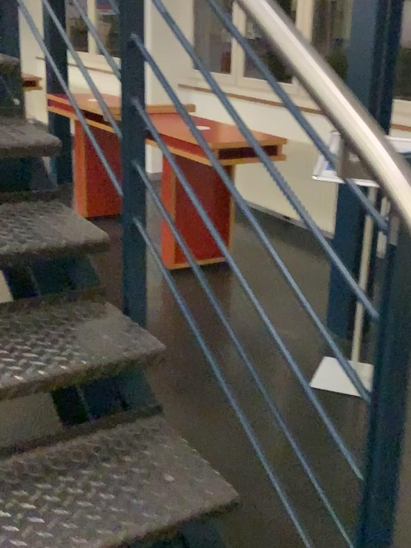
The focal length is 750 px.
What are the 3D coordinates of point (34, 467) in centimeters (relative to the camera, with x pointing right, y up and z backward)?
(-33, -37, -145)

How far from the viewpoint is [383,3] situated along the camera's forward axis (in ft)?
10.7

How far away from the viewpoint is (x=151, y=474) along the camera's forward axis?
4.71 ft

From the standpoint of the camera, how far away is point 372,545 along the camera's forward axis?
3.78ft

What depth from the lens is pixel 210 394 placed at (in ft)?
10.5

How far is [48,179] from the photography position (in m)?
2.03

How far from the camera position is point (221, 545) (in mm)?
1514

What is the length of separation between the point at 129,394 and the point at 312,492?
3.40 feet

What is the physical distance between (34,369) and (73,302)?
325 millimetres

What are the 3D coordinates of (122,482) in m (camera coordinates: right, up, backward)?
(-0.15, -0.39, -1.41)

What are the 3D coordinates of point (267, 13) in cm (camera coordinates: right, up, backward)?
(9, 37, -105)

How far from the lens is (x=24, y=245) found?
170 centimetres

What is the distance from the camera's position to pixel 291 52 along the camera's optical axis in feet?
3.33

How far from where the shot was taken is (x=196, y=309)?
4.05 m
